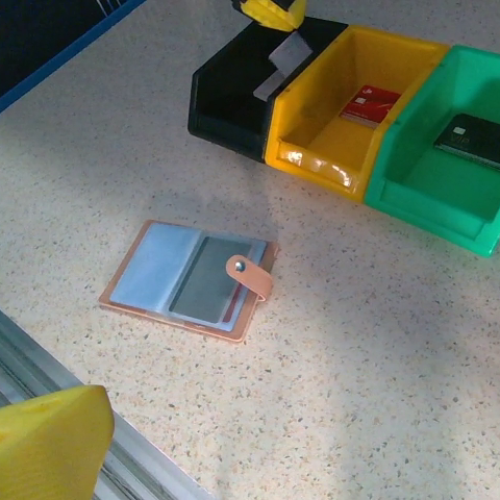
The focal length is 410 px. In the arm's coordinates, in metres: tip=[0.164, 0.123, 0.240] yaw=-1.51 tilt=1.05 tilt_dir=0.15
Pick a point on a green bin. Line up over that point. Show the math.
Green bin: at (463, 198)
Going straight down, the gripper lands at: (366, 484)
Error right in the picture ≈ 0.113 m
Error up in the picture ≈ 0.241 m
Picture right, in the arm's axes = (cos(yaw), sin(yaw)) = (cos(-1.51), sin(-1.51)) = (0.061, -0.998)
Picture up, in the arm's axes = (-sin(yaw), cos(yaw)) = (0.998, 0.061)
Move = error right · picture right + error up · picture up = 0.113 · (0.061, -0.998) + 0.241 · (0.998, 0.061) = (0.247, -0.098) m
New position = tip + move = (0.164, 0.123) + (0.247, -0.098) = (0.411, 0.025) m
Distance to move = √(0.247² + (-0.098)²) = 0.266 m
Lined up to begin with (within 0.02 m)? 0.266 ≥ 0.02, so no
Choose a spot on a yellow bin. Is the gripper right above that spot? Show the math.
Yellow bin: at (317, 156)
Going straight down, the gripper lands at: (366, 484)
Error right in the picture ≈ -0.023 m
Error up in the picture ≈ 0.277 m
Picture right, in the arm's axes = (cos(yaw), sin(yaw)) = (cos(-1.51), sin(-1.51)) = (0.061, -0.998)
Picture up, in the arm's axes = (-sin(yaw), cos(yaw)) = (0.998, 0.061)
Move = error right · picture right + error up · picture up = -0.023 · (0.061, -0.998) + 0.277 · (0.998, 0.061) = (0.275, 0.040) m
New position = tip + move = (0.164, 0.123) + (0.275, 0.040) = (0.439, 0.163) m
Distance to move = √(0.275² + 0.040²) = 0.278 m
Lined up (within 0.02 m)? 0.278 ≥ 0.02, so no
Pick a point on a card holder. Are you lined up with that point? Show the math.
Card holder: at (190, 279)
Going straight down, the gripper lands at: (366, 484)
Error right in the picture ≈ -0.154 m
Error up in the picture ≈ 0.175 m
Picture right, in the arm's axes = (cos(yaw), sin(yaw)) = (cos(-1.51), sin(-1.51)) = (0.061, -0.998)
Picture up, in the arm's axes = (-sin(yaw), cos(yaw)) = (0.998, 0.061)
Move = error right · picture right + error up · picture up = -0.154 · (0.061, -0.998) + 0.175 · (0.998, 0.061) = (0.165, 0.164) m
New position = tip + move = (0.164, 0.123) + (0.165, 0.164) = (0.329, 0.287) m
Distance to move = √(0.165² + 0.164²) = 0.233 m
Lined up (within 0.02 m)? 0.233 ≥ 0.02, so no
